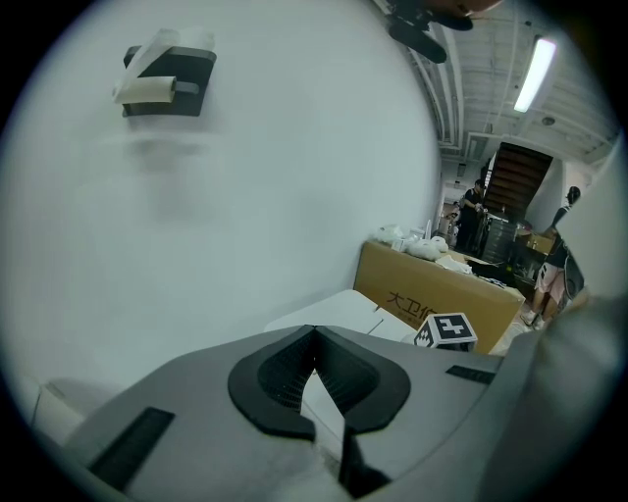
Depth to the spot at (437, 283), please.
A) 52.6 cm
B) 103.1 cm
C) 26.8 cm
A
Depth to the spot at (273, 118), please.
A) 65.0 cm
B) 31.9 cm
B
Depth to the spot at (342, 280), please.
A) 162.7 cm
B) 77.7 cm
B
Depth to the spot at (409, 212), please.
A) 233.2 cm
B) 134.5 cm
B
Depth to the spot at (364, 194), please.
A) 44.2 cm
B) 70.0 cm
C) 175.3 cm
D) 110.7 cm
B
